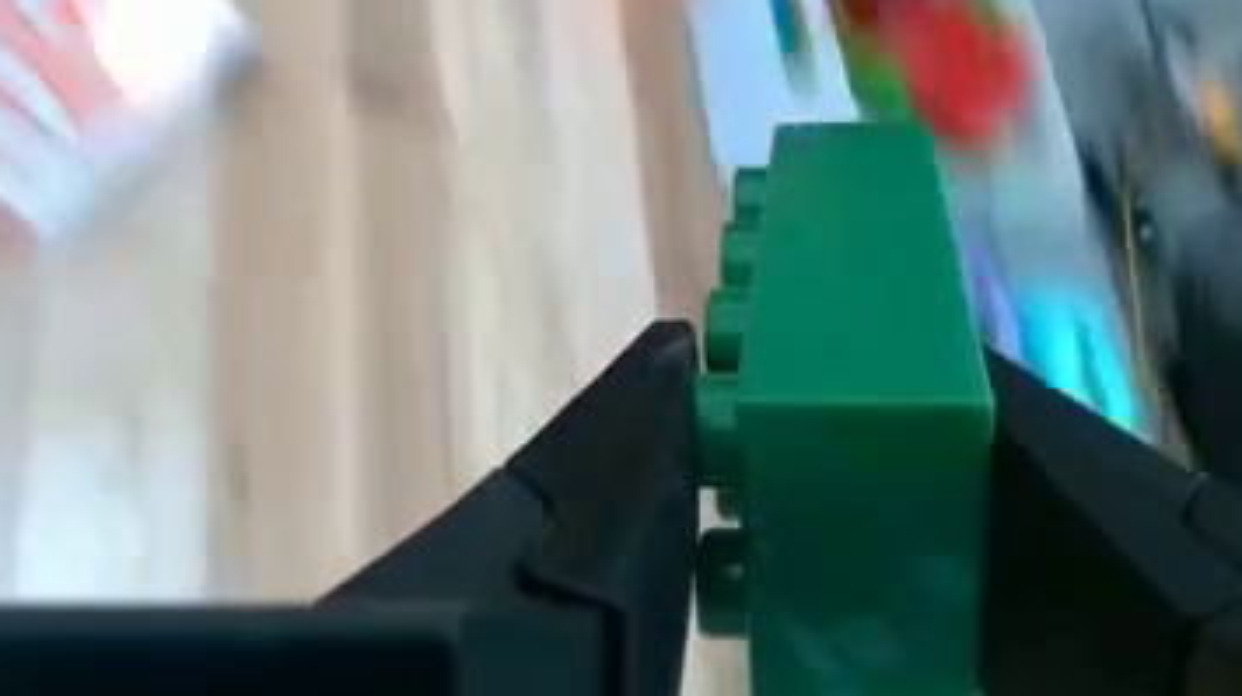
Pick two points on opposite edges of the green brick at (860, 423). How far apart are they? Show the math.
Real span ≈ 2.2 cm
Endpoints: (701, 423), (991, 423)
Span in pixels = 991 - 701 = 290 px
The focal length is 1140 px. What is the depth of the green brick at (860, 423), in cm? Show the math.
Depth = focal length · real span / span in pixels = 1140 · 2.2 / 290 = 8.6 cm
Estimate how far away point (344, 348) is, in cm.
34.2
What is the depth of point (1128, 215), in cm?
312.8
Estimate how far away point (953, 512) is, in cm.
8.6
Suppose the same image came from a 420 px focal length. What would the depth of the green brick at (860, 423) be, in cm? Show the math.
Depth = focal length · real span / span in pixels = 420 · 2.2 / 290 = 3.2 cm
